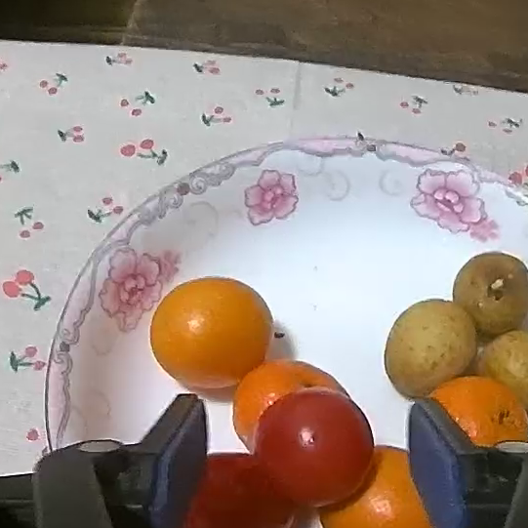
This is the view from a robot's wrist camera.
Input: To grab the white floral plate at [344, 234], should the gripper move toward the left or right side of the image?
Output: right
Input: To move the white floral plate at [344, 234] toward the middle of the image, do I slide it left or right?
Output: left
